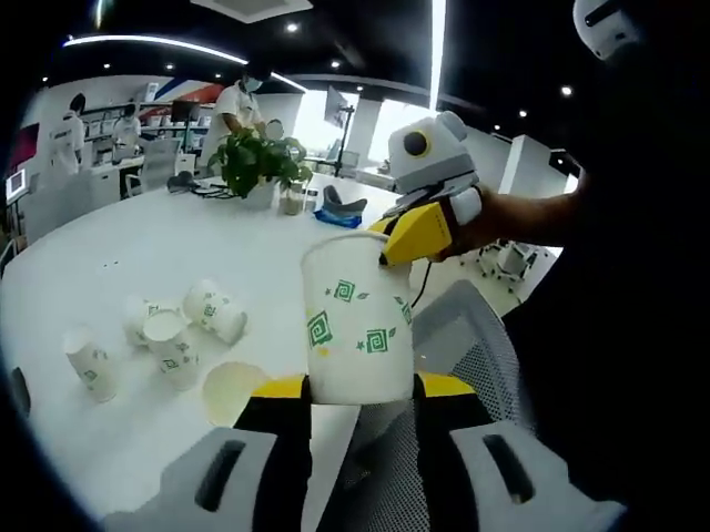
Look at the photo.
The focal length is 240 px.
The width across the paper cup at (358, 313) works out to 0.051 m.
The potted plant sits 0.665 m from the camera.
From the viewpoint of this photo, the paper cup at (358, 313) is 0.102 m away.
